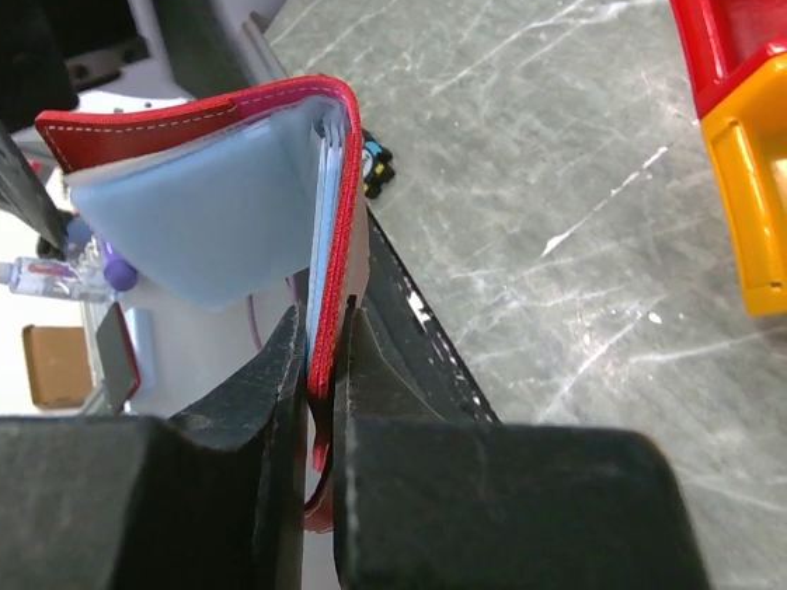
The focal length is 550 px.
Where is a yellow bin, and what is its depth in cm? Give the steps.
Location: (745, 131)
Edges: (744, 81), (744, 304)
Apparent span = 304 − 81 = 223 px
Physical span ≈ 12.0 cm
Depth = focal length × physical span / apparent span = 550 × 12.0 / 223 = 29.6 cm
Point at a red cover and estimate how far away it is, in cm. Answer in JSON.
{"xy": [83, 140], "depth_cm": 15.2}
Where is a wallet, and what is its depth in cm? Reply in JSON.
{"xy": [268, 208], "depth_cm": 17.2}
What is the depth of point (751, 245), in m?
0.296
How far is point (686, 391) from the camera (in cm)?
33.7
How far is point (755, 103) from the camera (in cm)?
29.1
